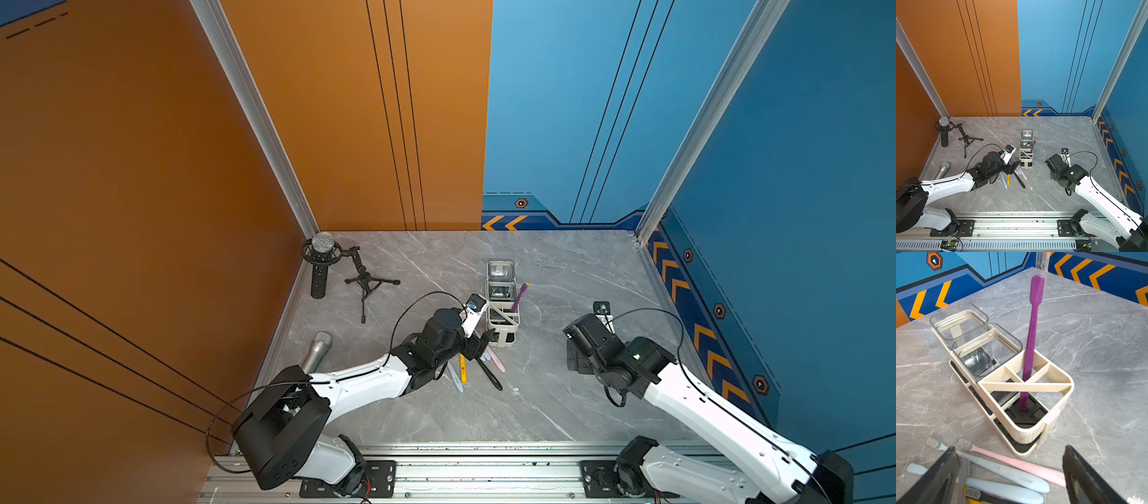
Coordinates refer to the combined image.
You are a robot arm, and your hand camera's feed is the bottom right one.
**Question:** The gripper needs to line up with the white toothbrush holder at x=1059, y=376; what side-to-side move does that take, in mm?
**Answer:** right 53

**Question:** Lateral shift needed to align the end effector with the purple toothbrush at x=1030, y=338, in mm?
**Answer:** right 22

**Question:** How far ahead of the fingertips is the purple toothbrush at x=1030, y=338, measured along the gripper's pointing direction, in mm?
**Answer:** 103

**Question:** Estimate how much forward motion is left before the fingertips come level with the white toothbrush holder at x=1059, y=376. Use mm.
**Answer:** 79

